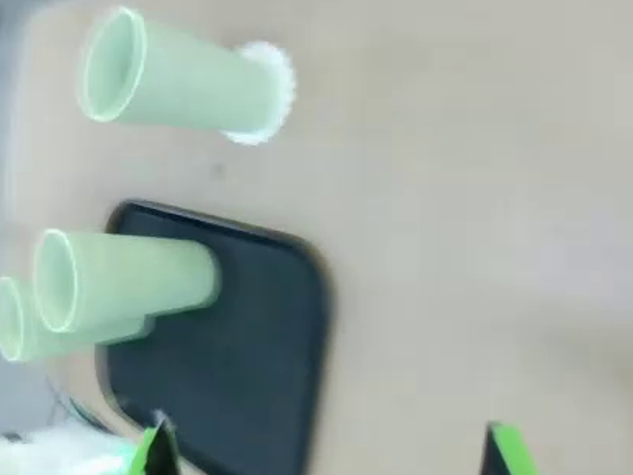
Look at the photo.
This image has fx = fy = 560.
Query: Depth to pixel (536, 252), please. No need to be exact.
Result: Around 36 centimeters.
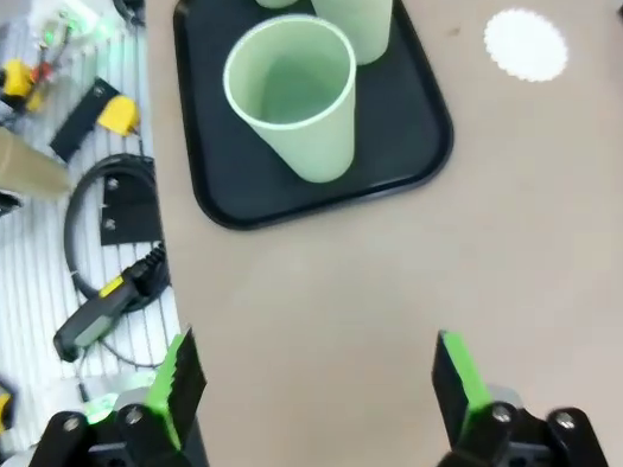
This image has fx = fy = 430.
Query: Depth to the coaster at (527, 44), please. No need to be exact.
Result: Around 40 centimeters.
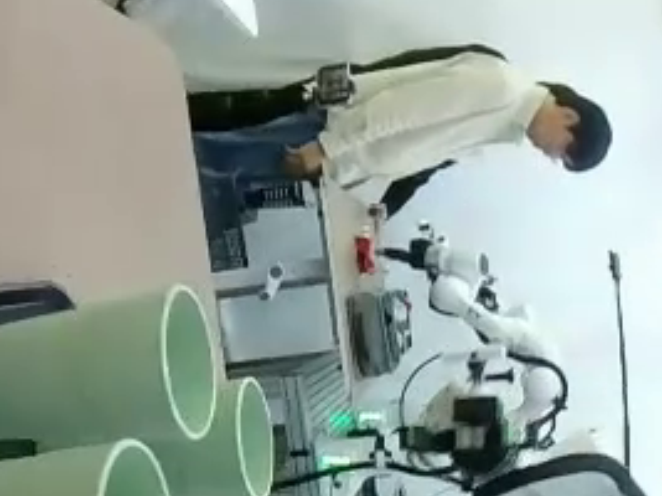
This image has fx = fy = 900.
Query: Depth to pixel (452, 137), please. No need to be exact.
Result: Around 228 centimeters.
